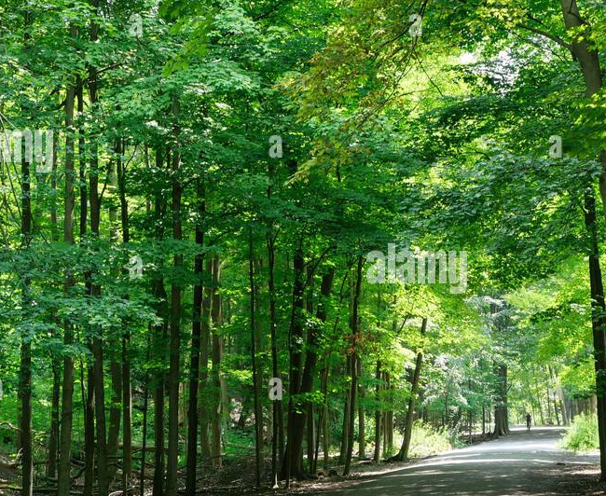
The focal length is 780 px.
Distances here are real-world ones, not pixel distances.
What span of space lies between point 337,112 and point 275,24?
346cm

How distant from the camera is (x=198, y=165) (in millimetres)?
15526

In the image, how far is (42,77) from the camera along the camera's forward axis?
1271 cm

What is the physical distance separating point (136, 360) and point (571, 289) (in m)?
12.7

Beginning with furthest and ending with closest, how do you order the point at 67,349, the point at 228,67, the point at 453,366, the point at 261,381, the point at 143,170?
the point at 453,366
the point at 261,381
the point at 143,170
the point at 228,67
the point at 67,349

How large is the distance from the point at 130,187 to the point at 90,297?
5674 mm

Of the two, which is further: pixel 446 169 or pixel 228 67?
pixel 446 169

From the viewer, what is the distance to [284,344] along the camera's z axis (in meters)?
22.7

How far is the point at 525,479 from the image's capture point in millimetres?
19838

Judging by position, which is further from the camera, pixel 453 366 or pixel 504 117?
pixel 453 366

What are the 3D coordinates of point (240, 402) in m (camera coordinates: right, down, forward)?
(-3.21, 8.05, 40.75)

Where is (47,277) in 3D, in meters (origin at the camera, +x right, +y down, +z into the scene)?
(-3.84, 0.48, 12.54)

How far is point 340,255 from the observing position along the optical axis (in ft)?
68.5

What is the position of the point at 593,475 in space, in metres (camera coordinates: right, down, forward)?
(7.91, 6.22, 20.00)

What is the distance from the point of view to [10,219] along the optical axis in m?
16.9

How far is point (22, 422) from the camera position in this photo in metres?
15.9

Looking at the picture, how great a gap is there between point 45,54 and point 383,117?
6275 mm

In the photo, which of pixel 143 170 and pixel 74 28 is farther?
pixel 143 170

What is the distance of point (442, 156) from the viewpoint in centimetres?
1744

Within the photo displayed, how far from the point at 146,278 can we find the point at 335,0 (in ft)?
28.1

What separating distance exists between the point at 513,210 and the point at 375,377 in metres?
15.5

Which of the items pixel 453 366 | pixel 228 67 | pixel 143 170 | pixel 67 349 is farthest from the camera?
pixel 453 366

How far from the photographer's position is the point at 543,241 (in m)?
15.2
